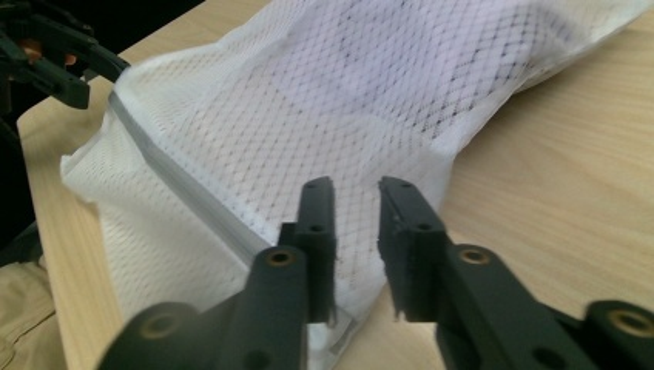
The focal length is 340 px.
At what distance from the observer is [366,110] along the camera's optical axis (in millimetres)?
206

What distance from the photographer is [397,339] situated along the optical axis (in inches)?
5.54

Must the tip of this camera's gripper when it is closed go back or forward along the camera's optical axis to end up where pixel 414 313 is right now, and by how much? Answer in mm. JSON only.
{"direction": "back", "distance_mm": 36}

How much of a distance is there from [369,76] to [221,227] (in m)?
0.13

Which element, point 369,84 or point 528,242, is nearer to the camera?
point 528,242

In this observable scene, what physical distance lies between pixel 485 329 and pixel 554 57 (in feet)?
0.58

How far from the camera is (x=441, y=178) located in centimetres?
16.2

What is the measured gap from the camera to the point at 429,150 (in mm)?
170

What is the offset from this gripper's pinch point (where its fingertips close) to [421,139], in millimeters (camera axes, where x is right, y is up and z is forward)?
(41, 30, 62)

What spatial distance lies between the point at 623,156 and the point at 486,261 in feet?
0.50

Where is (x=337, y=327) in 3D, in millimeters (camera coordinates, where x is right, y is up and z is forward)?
(4, -57, 134)

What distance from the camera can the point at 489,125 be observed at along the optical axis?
0.661 feet

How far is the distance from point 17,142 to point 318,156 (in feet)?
1.40

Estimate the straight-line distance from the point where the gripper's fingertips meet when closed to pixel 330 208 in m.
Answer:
0.03

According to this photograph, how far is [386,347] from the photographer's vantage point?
140 mm

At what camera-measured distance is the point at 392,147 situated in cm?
18.1

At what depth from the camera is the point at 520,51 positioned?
0.525ft

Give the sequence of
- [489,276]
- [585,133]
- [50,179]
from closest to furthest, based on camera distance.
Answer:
1. [489,276]
2. [585,133]
3. [50,179]

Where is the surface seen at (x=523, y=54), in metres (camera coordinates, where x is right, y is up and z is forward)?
(0.095, 0.062, 0.160)

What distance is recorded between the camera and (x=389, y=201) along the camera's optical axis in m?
0.09

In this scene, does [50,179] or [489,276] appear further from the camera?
[50,179]

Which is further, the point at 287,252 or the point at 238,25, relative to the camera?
the point at 238,25

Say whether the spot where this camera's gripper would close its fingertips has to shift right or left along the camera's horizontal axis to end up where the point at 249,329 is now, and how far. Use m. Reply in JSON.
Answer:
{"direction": "left", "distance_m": 0.021}

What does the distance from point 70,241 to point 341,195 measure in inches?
8.43

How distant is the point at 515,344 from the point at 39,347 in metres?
0.33

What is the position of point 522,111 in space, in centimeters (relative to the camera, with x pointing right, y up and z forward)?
(11.7, 4.4, 20.0)

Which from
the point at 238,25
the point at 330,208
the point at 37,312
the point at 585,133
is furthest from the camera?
the point at 238,25
